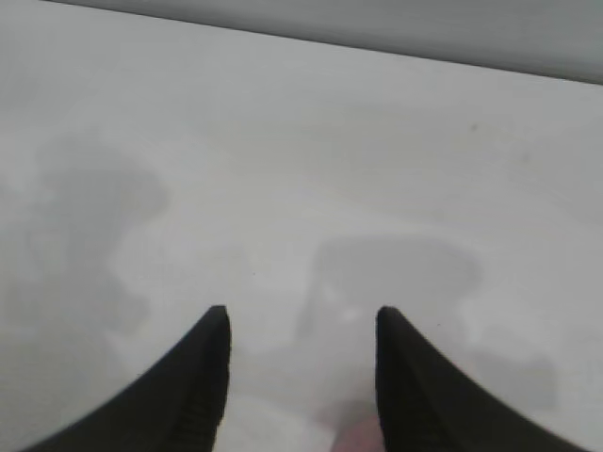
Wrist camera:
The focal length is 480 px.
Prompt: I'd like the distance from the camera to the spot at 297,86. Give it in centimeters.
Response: Estimated at 32.4 centimeters.

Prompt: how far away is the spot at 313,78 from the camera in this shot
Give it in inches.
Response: I'd say 12.7 inches.

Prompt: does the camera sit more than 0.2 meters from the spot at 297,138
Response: Yes.

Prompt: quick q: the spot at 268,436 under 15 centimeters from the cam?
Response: No.

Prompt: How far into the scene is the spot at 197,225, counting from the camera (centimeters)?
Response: The depth is 29.4 centimeters.

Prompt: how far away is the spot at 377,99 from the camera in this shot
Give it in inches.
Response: I'd say 12.3 inches.

